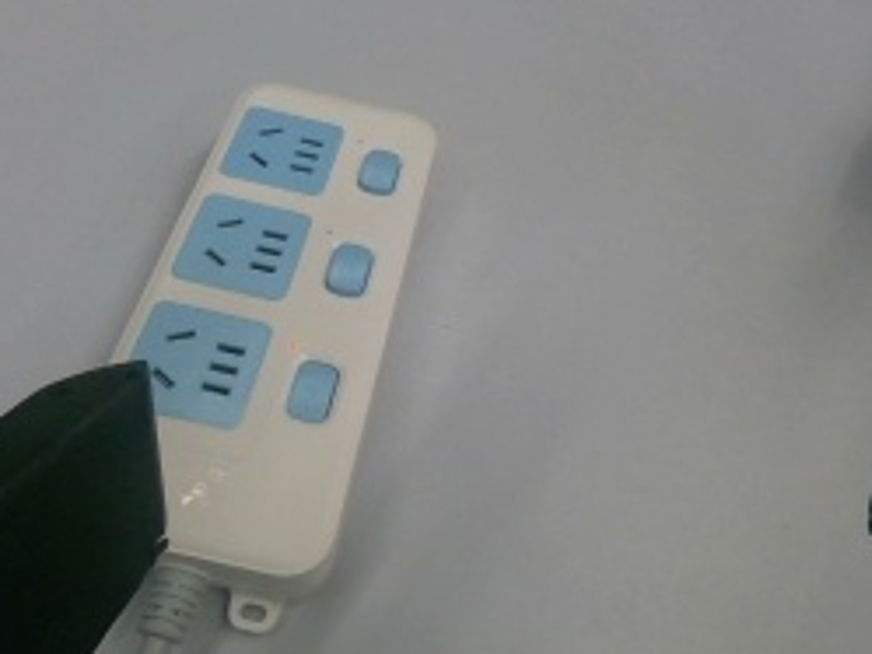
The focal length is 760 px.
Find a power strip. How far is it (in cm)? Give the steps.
Pixel: (257, 330)
Edges: (131, 323), (372, 384)
Apparent span = √((372 − 131)² + (384 − 323)²) = 249 px
True span ≈ 6.9 cm
Depth = focal length × true span ÷ apparent span = 760 × 6.9 ÷ 249 = 21.1 cm
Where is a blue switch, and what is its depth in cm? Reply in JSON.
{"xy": [313, 386], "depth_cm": 20.8}
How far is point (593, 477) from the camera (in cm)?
23.9
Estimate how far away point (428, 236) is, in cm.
27.8
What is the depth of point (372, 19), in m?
0.337
